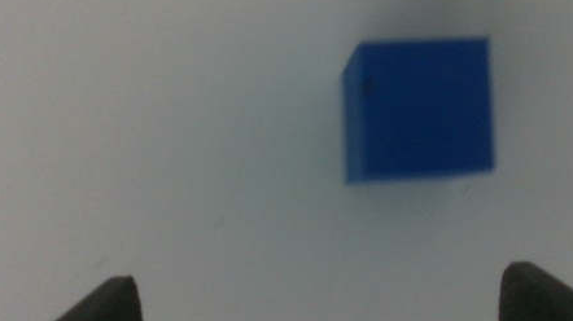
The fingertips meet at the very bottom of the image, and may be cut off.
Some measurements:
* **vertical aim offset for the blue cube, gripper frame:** up by 8 millimetres
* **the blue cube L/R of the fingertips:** right
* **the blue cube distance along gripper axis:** 113 millimetres
